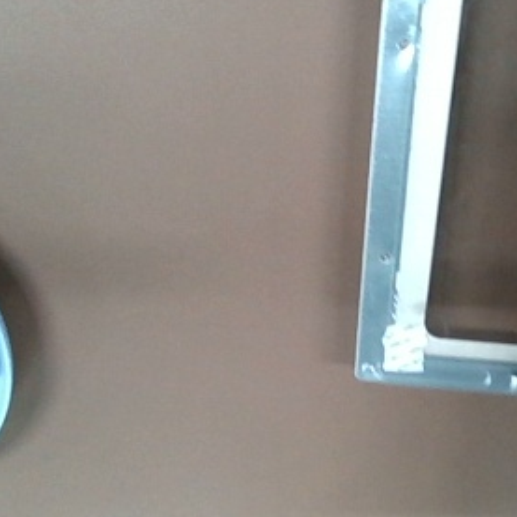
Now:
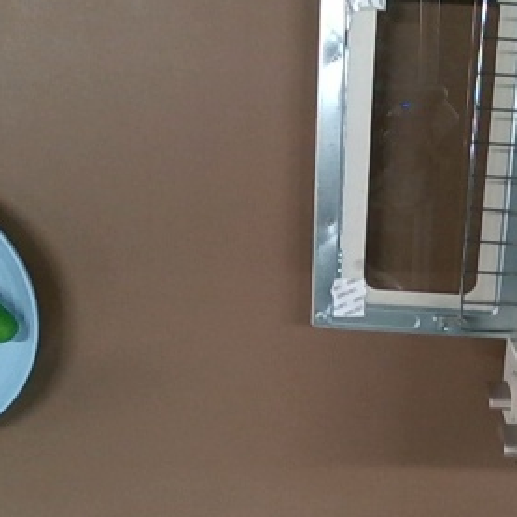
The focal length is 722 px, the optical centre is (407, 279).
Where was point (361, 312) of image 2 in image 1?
[418, 366]
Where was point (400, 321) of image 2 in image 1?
[466, 377]
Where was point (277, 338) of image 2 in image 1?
[308, 378]
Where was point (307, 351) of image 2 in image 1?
[344, 394]
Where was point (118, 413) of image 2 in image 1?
[114, 456]
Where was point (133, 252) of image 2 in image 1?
[128, 275]
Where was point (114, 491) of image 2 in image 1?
out of view
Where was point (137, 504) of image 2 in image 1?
out of view
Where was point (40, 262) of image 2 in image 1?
[9, 283]
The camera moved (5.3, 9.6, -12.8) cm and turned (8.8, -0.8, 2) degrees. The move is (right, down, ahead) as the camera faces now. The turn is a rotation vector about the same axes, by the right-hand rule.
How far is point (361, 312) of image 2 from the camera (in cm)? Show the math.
In image 1: (418, 366)
Lens distortion: small
Without the rotation = (418, 366) rotated by (-8.8, 0.8, -2) degrees = (434, 481)
Parallax in y = 481 - 312 = 169 px
Pixels from centre = 481 - 279 = 202 px
Depth = (focal length · move down - pixels from centre · move ahead) / parallax = (722 · 9.6 - 202 · (-12.8)) / 169 = (6931.2 - (-2585.6)) / 169 = 9516.8 / 169 = 56.3 cm
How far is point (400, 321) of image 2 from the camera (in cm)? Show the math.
In image 1: (466, 377)
Lens distortion: small
Without the rotation = (466, 377) rotated by (-8.8, 0.8, -2) degrees = (484, 491)
Parallax in y = 491 - 321 = 170 px
Pixels from centre = 491 - 279 = 212 px
Depth = (focal length · move down - pixels from centre · move ahead) / parallax = (722 · 9.6 - 212 · (-12.8)) / 170 = (6931.2 - (-2713.6)) / 170 = 9644.8 / 170 = 56.7 cm
